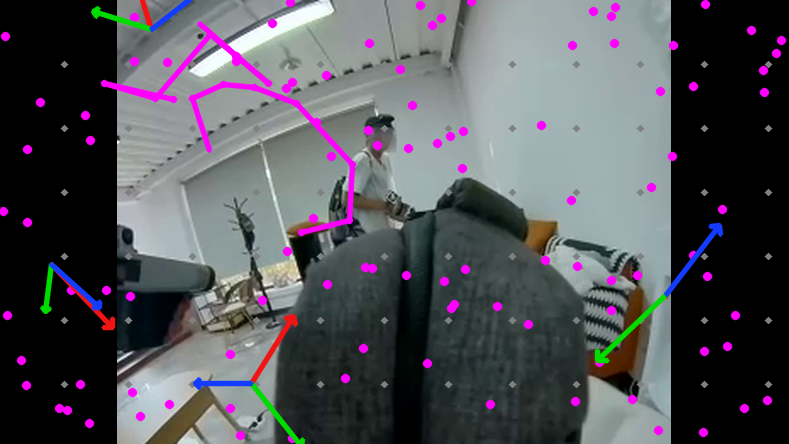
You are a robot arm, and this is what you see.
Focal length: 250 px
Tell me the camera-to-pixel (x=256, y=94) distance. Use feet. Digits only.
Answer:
9.3
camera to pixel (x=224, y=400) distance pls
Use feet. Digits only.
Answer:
4.8
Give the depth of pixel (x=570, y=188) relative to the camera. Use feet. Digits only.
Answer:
3.9
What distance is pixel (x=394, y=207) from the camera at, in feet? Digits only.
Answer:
5.3
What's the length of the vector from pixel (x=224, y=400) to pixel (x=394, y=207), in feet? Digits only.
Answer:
6.3
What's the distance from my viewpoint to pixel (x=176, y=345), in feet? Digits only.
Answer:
9.8
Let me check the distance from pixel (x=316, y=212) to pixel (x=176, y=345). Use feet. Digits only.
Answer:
9.8
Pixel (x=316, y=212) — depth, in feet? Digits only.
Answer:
11.2
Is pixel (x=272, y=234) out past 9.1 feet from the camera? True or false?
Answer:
true
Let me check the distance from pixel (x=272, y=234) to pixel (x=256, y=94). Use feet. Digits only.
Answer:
5.9
